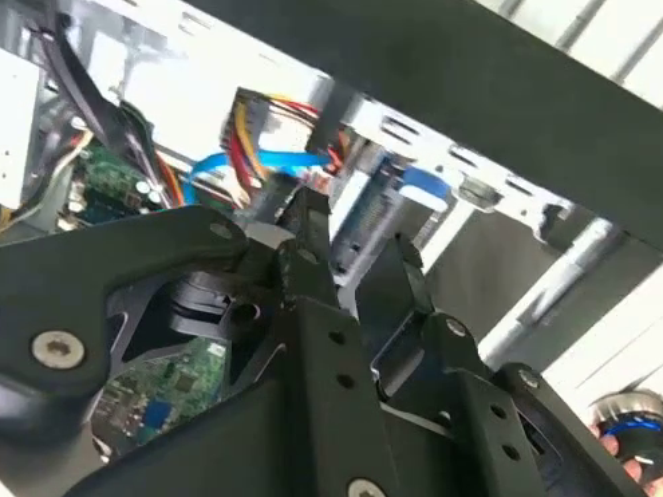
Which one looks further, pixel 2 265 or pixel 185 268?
pixel 185 268

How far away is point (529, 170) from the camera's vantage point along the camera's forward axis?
6.79 inches

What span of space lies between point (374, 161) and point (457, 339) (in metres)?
0.099

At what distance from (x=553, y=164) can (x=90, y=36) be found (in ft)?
0.763

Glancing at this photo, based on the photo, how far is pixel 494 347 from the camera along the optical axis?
0.222 m

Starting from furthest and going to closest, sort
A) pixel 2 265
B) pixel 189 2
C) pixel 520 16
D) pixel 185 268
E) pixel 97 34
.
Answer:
pixel 520 16 > pixel 97 34 > pixel 189 2 > pixel 185 268 > pixel 2 265

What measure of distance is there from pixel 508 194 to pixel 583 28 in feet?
0.637

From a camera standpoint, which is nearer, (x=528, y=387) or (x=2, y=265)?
(x=2, y=265)

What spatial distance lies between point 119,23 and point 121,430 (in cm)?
34.4

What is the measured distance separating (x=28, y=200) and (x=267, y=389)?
354 millimetres

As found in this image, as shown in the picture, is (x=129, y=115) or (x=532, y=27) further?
(x=532, y=27)

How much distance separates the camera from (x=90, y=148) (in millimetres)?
351

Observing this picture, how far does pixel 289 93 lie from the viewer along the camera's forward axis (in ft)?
0.557

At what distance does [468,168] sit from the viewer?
0.588 feet

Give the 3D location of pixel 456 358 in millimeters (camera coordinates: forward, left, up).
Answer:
(115, -27, -24)

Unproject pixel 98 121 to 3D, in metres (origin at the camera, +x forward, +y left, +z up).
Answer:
(0.227, 0.101, 0.055)

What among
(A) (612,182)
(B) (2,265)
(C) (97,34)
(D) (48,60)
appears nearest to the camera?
(B) (2,265)

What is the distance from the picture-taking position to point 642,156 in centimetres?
16.7

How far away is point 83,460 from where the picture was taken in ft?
0.223

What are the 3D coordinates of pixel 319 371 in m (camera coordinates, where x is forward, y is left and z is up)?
(0.082, 0.002, -0.019)

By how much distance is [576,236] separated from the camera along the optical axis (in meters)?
0.190

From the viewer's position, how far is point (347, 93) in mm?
167

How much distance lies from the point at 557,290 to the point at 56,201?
339 mm
